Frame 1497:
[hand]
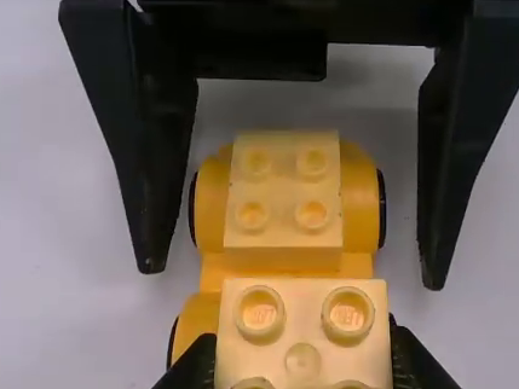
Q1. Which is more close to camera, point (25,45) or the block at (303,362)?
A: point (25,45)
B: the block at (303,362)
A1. B: the block at (303,362)

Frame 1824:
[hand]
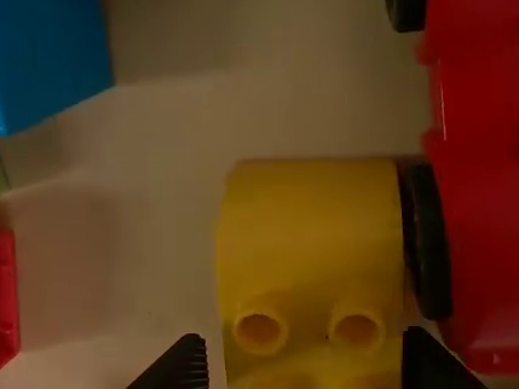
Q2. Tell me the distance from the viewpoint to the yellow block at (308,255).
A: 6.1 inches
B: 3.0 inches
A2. B: 3.0 inches

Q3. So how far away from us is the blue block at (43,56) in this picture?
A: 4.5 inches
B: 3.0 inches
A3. B: 3.0 inches

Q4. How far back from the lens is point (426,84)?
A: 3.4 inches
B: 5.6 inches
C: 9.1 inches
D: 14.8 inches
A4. A: 3.4 inches

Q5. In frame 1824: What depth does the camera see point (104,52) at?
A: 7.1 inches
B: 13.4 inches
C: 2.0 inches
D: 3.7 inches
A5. D: 3.7 inches

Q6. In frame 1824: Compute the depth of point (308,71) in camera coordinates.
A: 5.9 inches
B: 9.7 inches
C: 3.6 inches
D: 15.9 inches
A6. C: 3.6 inches

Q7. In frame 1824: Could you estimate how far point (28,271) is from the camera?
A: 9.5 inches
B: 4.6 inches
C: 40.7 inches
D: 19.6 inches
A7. B: 4.6 inches

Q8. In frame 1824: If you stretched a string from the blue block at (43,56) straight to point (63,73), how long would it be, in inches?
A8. 0.2 inches.

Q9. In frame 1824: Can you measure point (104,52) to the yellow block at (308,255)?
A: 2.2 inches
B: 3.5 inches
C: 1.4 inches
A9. A: 2.2 inches

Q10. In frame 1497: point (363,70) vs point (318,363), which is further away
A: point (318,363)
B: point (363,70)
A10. B: point (363,70)

